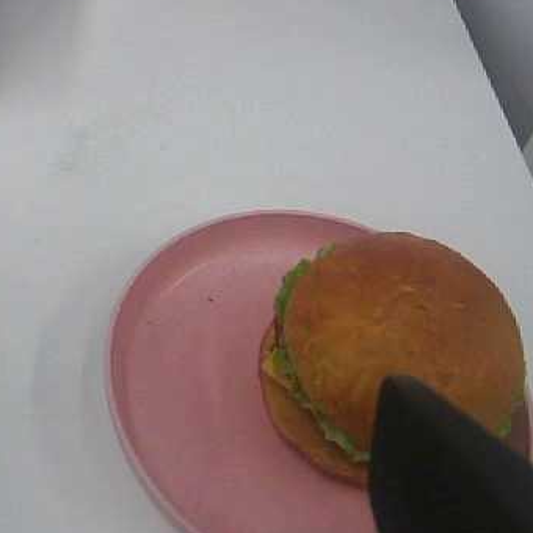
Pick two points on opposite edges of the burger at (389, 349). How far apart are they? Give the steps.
True size ≈ 11.2 cm
Edge pixels: (263, 392), (509, 309)
Size in pixels = √((509 − 263)² + (392 − 309)²) = 260 px
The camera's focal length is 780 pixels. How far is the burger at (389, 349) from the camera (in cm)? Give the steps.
Distance = focal length × true size ÷ size in pixels = 780 × 11.2 ÷ 260 = 33.6 cm
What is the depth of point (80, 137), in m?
0.52
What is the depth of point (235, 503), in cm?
35.0
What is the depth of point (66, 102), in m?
0.54
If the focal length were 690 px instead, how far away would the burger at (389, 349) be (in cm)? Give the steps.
Distance = focal length × true size ÷ size in pixels = 690 × 11.2 ÷ 260 = 29.7 cm
